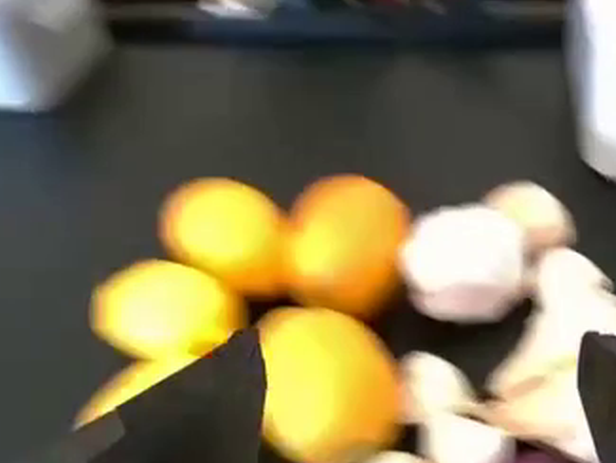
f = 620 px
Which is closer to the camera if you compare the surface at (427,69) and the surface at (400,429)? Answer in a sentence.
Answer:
Of the two, the surface at (427,69) and the surface at (400,429), the one nearest the camera is the surface at (400,429).
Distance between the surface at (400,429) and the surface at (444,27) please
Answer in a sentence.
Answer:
distance from the surface at (400,429) to the surface at (444,27) is roughly 0.368 m
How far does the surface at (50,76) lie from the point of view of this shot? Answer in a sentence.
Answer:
The surface at (50,76) is at a depth of 0.528 m.
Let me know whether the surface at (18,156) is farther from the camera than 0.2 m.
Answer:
yep
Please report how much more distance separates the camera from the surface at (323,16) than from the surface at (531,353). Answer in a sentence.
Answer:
The difference in camera distance, the surface at (323,16) minus the surface at (531,353), is 0.276 m.
